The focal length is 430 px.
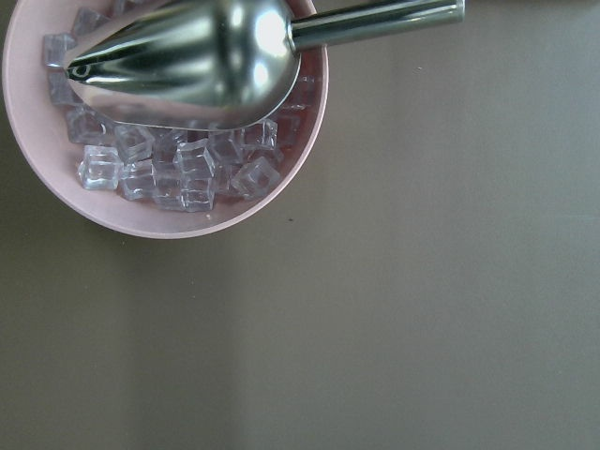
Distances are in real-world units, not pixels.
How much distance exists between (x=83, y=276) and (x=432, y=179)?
30.6 centimetres

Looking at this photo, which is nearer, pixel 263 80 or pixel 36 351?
pixel 263 80

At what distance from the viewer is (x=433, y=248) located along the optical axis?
367mm

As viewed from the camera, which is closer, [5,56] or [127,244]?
[5,56]

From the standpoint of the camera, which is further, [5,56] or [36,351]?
[36,351]

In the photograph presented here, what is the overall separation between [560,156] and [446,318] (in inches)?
6.54

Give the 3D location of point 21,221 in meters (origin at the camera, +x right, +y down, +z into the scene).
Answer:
(-0.237, -0.002, 0.365)

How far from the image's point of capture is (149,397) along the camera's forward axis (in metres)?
0.372

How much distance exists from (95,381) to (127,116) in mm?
231

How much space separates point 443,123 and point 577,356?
231 millimetres

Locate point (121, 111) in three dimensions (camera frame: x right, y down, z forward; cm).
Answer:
(-11.8, -7.4, 28.4)

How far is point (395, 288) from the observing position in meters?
0.368

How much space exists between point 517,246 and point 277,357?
225mm

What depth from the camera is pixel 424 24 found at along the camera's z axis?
233mm

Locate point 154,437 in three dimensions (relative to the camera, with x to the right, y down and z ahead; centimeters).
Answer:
(-12.7, 18.5, 37.3)

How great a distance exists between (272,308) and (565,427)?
0.274 meters

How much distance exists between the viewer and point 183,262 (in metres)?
0.366

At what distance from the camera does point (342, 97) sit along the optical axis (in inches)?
14.18

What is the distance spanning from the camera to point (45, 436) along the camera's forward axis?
373 mm

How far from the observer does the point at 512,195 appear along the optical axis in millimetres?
364

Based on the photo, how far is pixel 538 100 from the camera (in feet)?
1.184
